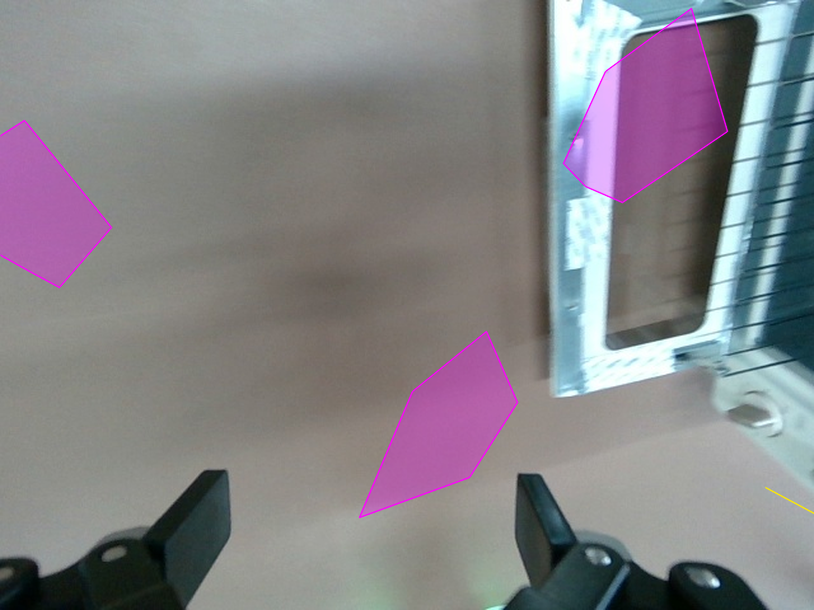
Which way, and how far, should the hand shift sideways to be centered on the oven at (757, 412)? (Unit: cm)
Estimate: 28.5 centimetres right.
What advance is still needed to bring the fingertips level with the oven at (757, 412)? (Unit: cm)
23.0 centimetres forward.
